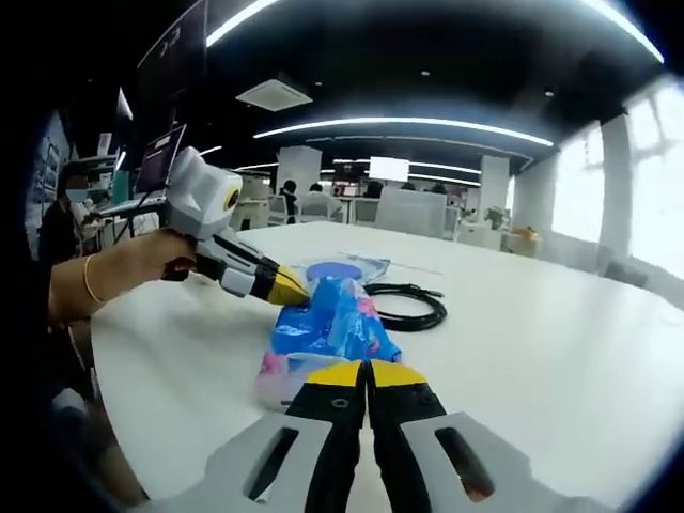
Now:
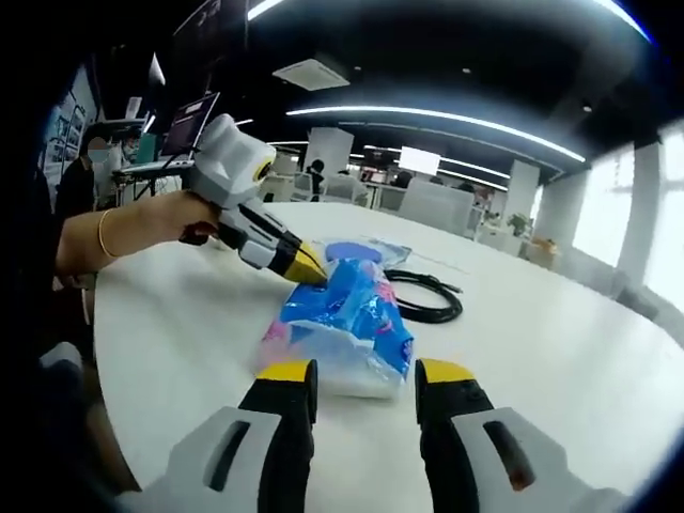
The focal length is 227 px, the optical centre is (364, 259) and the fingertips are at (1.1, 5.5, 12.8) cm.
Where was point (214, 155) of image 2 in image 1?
[183, 189]
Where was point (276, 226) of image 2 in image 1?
[252, 252]
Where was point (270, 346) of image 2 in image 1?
[266, 376]
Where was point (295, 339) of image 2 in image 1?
[292, 368]
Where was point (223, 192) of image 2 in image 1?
[197, 224]
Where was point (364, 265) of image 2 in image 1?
[346, 284]
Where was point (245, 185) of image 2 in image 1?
[216, 215]
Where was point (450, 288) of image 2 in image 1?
[432, 293]
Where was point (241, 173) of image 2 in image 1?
[210, 204]
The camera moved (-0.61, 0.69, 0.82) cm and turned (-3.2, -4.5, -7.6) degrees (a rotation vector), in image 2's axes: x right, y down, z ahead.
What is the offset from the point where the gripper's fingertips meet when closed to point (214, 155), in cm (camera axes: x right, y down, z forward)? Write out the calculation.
Same point in image 1: (183, 189)
Lens distortion: too large to triangulate
Estimated depth ≈ 15.3 cm
Right of the camera ≈ -13.4 cm
Down from the camera ≈ -9.3 cm
From the fingertips = (right, down, depth) - fingertips = (-13.4, -9.3, 15.3) - (1.1, 5.5, 12.8) = (-14.5, -14.8, 2.5) cm
Between the fingers? no
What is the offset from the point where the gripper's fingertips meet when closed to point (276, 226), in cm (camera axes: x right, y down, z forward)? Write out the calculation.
Same point in image 1: (252, 252)
Lens distortion: small
Corrected for the turn = (252, 252) rotated by (3.2, 4.5, 7.6) degrees = (276, 227)
Parallax in y = 227 - 226 = 1 px, too small to triangulate
Estimated depth ≈ 21.1 cm
Right of the camera ≈ -8.7 cm
Down from the camera ≈ -3.4 cm
From the fingertips = (right, down, depth) - fingertips = (-8.7, -3.4, 21.1) - (1.1, 5.5, 12.8) = (-9.8, -8.9, 8.3) cm
Between the fingers? no
